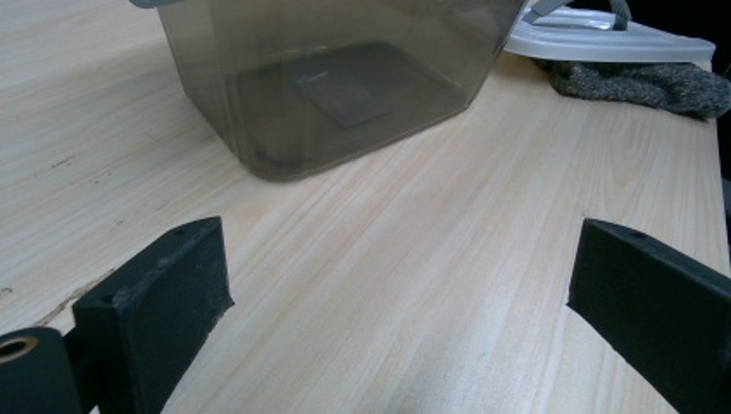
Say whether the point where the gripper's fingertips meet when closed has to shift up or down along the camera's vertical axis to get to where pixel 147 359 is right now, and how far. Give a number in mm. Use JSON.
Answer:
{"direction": "down", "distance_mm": 17}

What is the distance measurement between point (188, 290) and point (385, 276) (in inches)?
4.95

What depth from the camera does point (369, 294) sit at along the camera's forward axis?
0.179 m

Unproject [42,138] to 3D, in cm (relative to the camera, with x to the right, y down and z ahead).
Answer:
(-18.6, -3.9, 21.4)

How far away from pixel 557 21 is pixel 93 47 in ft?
1.399

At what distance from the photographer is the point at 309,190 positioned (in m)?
0.217

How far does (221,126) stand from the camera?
219 mm

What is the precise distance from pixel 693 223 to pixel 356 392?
9.84 inches

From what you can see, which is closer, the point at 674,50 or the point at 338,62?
the point at 338,62

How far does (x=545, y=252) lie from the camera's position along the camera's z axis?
0.694 ft

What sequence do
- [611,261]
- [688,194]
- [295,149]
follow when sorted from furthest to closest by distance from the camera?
[688,194] > [295,149] > [611,261]

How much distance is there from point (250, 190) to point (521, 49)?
25.8cm

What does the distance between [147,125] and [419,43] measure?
0.174 metres

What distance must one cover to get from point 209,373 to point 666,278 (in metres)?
0.149

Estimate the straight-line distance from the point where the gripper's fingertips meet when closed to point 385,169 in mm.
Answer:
128

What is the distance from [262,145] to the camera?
198 millimetres

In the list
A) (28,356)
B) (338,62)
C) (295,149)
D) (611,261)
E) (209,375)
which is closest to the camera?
(28,356)

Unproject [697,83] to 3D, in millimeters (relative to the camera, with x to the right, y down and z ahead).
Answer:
(300, -112, 336)

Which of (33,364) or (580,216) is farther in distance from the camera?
(580,216)

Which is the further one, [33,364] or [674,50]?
[674,50]

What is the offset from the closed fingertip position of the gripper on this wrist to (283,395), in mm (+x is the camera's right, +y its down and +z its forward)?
(-41, 66, 31)

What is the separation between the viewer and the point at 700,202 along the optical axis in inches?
10.30

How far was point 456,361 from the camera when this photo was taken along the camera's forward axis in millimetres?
163

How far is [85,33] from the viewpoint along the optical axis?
29.4 cm

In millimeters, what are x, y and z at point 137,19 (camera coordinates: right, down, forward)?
(-197, -162, 320)

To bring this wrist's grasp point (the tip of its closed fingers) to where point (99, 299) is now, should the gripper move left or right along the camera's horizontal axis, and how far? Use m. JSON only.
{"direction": "left", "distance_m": 0.049}

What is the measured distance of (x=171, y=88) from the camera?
26.2cm
